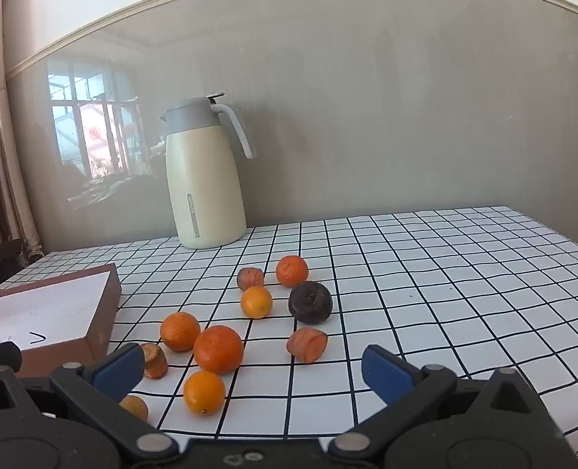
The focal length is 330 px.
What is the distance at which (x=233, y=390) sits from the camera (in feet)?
0.792

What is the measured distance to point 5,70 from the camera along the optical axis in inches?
24.21

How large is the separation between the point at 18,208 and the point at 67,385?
3.035ft

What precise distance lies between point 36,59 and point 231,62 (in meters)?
0.557

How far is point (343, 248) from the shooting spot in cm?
52.0

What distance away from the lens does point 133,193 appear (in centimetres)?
71.8

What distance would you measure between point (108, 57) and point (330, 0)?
511 mm

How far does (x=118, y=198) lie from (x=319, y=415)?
701 mm

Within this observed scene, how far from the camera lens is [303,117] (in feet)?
2.149

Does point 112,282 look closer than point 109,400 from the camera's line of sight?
No

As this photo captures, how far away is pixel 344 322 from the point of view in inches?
12.72

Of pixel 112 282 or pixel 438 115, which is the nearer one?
pixel 112 282

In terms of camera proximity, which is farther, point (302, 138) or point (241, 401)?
point (302, 138)

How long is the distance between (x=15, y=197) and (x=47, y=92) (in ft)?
0.977

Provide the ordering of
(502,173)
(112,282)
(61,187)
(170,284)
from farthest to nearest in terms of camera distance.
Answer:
(61,187) > (502,173) > (170,284) > (112,282)

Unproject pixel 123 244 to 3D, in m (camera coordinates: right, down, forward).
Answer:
(-0.374, 0.017, 0.700)

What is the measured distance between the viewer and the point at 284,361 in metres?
0.274

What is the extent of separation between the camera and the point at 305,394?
0.757 feet

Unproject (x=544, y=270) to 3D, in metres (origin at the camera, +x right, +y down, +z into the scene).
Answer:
(0.345, 0.037, 0.353)

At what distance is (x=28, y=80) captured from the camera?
63.8cm

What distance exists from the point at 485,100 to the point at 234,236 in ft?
2.029

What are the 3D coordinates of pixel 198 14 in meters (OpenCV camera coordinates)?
(-0.180, -0.486, 0.597)

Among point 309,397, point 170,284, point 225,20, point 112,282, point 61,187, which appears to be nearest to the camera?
point 309,397
